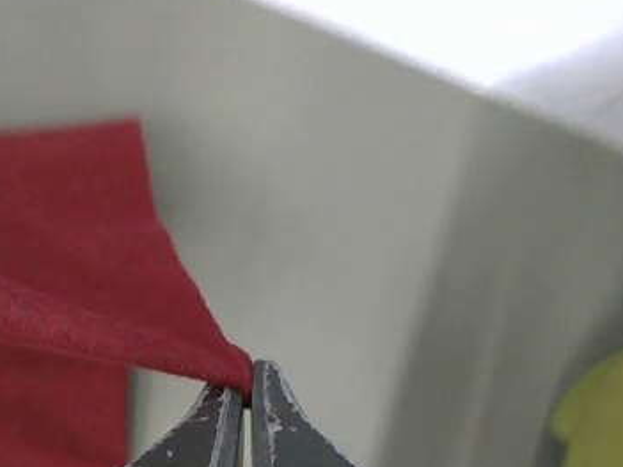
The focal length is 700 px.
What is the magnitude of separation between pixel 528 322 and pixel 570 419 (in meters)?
0.037

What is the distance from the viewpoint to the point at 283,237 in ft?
0.766

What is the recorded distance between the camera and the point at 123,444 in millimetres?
209

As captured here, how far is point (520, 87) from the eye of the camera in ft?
0.831

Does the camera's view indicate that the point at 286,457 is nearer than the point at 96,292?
Yes

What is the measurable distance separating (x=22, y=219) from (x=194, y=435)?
0.139 m

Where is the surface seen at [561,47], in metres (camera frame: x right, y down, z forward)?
(0.077, -0.058, 0.224)

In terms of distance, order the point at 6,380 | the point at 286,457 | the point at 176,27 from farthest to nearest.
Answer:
the point at 176,27
the point at 6,380
the point at 286,457

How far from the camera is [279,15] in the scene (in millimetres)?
241

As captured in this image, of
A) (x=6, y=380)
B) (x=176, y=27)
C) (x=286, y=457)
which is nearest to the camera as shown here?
(x=286, y=457)

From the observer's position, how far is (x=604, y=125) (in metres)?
0.261

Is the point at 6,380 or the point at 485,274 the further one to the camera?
the point at 485,274

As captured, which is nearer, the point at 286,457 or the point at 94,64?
the point at 286,457

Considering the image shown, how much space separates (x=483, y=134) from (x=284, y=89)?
74 millimetres

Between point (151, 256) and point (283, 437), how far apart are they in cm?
13.2

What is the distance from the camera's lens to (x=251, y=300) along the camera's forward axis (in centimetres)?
22.8

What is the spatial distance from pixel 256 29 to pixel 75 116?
67 millimetres

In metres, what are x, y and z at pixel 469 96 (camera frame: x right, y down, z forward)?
(0.056, -0.049, 0.257)

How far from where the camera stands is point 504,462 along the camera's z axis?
24.7 centimetres

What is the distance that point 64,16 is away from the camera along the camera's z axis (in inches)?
8.73

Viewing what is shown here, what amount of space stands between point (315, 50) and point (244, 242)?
0.071 m

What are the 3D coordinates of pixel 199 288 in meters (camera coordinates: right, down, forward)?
(-0.036, 0.018, 0.224)

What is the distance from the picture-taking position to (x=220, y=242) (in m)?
0.228
